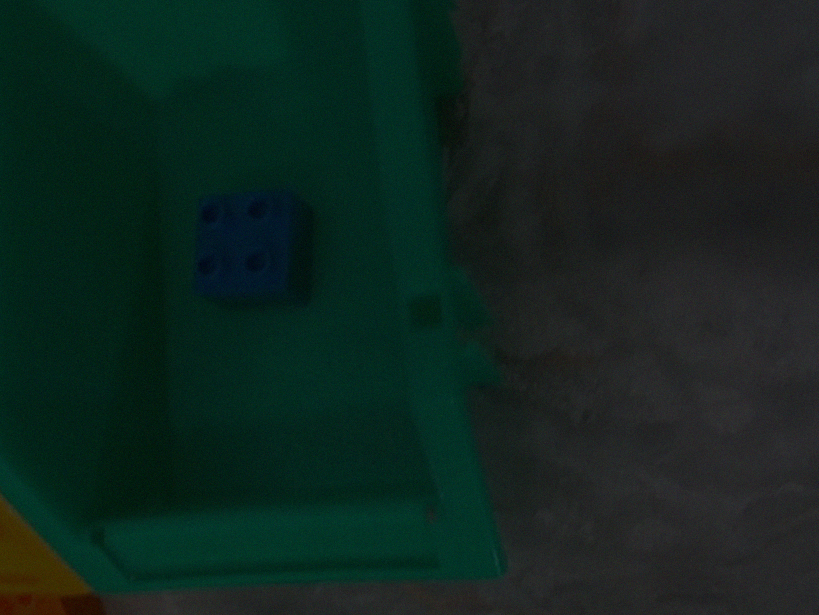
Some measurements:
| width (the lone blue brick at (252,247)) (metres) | 0.035 |
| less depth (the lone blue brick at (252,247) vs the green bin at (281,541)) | green bin |
